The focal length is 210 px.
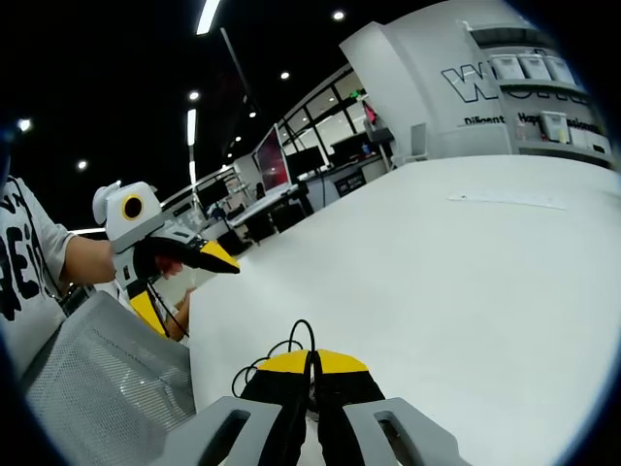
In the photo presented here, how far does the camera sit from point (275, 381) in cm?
6.7

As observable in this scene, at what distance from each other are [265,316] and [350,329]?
132mm

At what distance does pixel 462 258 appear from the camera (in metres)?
0.211

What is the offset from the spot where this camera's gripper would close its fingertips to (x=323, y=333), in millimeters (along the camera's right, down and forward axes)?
(8, 32, 83)

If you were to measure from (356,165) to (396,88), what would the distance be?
107.3 centimetres

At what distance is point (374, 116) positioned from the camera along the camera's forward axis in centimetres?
201.9

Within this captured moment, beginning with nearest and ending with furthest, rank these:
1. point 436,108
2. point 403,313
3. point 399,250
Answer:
point 403,313 < point 399,250 < point 436,108

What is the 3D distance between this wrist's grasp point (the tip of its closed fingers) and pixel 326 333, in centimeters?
8.8

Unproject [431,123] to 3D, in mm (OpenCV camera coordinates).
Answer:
(1244, -1292, 1606)

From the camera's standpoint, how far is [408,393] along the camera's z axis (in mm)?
112

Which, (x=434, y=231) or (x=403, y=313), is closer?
(x=403, y=313)

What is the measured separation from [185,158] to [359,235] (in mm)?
4440

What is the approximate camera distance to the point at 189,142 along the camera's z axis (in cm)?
267.2

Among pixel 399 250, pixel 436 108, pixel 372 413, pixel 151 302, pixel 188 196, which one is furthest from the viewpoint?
pixel 188 196

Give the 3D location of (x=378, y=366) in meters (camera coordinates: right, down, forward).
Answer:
(0.056, 0.101, 0.146)

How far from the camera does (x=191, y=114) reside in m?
2.068

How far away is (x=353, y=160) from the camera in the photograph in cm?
222.5

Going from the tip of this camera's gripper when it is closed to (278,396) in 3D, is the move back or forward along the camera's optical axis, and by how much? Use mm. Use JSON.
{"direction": "back", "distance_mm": 68}

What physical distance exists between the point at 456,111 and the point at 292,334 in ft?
8.114

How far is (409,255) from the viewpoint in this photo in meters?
0.267

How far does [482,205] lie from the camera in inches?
11.44

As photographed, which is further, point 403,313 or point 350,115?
point 350,115

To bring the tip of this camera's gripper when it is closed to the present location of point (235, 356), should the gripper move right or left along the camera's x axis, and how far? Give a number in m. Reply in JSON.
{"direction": "left", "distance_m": 0.101}

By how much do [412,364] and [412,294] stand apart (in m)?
0.088

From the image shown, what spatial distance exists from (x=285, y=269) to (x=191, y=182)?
4949 mm

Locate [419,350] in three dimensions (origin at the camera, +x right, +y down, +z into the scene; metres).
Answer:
(0.090, 0.088, 0.141)

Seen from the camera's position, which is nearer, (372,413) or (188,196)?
(372,413)
